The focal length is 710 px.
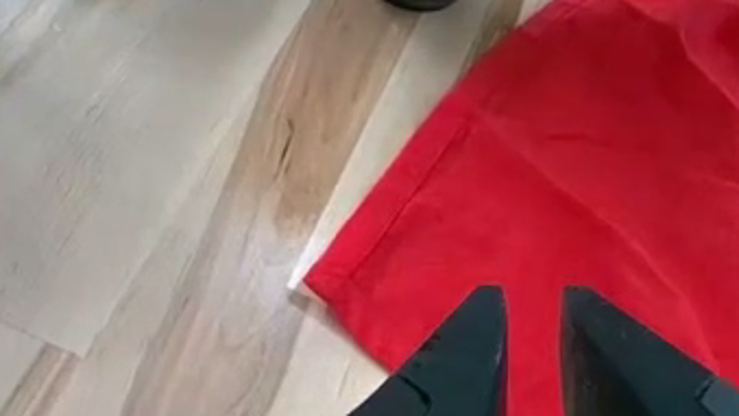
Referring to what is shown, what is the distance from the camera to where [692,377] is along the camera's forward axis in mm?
70

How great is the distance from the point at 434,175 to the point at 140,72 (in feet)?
0.38

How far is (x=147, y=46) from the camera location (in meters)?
0.27

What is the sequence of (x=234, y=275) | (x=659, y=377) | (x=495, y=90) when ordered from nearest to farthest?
(x=659, y=377) → (x=234, y=275) → (x=495, y=90)

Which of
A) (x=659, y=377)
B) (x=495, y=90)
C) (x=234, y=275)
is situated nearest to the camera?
(x=659, y=377)

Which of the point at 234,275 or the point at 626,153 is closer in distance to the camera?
the point at 234,275

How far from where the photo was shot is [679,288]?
0.30 metres

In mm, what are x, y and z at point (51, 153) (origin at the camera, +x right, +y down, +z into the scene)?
(-102, -18, 246)

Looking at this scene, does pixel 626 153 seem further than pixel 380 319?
Yes

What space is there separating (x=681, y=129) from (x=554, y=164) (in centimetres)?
7.9

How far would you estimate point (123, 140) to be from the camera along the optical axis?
0.26 meters

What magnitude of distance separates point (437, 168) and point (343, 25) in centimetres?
7.7

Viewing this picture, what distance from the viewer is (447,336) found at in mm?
85

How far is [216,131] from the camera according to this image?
10.57 inches

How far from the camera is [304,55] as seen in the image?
29.5 centimetres

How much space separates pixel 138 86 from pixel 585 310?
0.700 feet

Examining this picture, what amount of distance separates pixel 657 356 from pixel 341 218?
0.20m

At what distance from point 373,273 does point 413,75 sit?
0.10m

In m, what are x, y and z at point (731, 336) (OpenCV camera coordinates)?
(0.160, 0.057, 0.293)

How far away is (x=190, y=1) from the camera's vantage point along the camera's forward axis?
0.947ft

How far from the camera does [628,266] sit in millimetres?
294

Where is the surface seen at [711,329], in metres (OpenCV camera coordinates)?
(0.150, 0.054, 0.291)

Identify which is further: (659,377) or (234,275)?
(234,275)
